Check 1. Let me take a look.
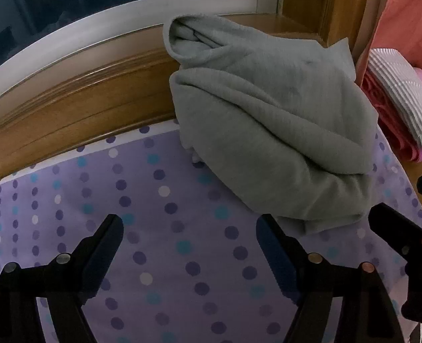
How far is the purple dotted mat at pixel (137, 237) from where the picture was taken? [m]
~0.153 m
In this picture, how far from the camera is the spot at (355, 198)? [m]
~0.152 m
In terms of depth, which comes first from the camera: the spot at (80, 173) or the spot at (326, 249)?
the spot at (326, 249)
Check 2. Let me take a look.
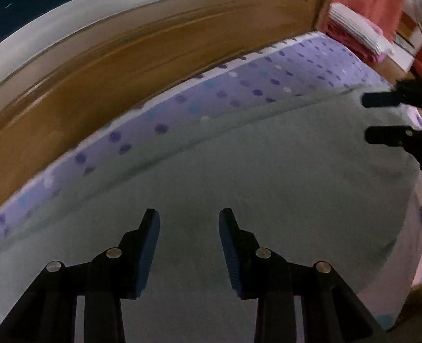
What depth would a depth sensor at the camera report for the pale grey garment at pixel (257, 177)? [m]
~0.194 m
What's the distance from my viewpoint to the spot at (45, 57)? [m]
~0.159 m
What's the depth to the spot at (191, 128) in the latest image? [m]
~0.211 m
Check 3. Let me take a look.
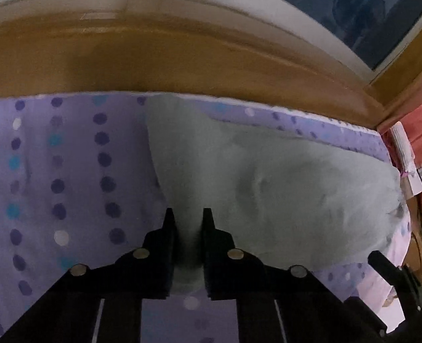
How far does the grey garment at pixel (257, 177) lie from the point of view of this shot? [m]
~0.209 m
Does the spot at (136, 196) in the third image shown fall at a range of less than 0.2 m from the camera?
yep
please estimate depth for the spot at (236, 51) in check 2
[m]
~0.280 m
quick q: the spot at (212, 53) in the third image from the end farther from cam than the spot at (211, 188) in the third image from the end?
nope
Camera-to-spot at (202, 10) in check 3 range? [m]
~0.194 m
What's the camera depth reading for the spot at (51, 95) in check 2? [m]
~0.140 m
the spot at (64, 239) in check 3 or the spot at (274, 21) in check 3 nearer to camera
the spot at (64, 239) in check 3
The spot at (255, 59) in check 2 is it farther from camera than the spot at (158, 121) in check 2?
yep
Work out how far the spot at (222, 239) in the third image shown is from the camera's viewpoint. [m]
~0.095 m
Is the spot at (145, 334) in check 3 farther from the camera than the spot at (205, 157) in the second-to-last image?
nope
